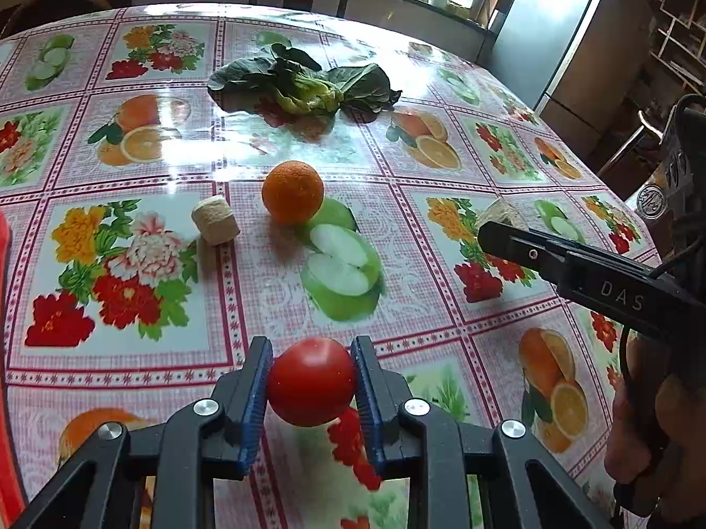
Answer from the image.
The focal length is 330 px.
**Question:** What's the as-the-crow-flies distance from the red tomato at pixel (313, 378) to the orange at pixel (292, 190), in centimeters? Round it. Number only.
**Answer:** 10

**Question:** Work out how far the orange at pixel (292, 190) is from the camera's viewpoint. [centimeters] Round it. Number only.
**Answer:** 17

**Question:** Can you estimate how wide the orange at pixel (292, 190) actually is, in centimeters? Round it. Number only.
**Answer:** 3

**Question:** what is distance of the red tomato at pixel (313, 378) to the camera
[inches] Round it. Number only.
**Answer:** 4

